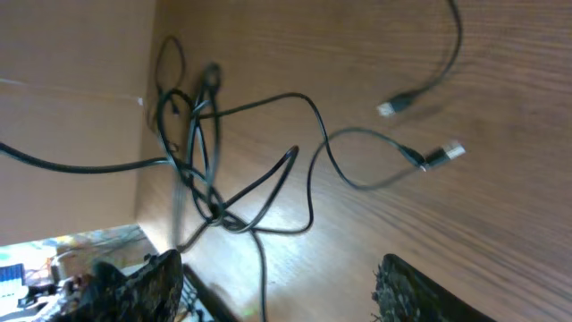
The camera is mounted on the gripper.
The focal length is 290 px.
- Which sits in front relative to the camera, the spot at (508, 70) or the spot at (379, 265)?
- The spot at (508, 70).
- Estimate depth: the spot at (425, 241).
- 29.9 cm.
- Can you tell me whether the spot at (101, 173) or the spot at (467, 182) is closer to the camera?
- The spot at (467, 182).
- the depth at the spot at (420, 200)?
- 30.2 cm.
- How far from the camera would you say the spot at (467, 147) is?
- 27.0 cm.
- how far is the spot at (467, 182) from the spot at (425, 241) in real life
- 7.5 cm.
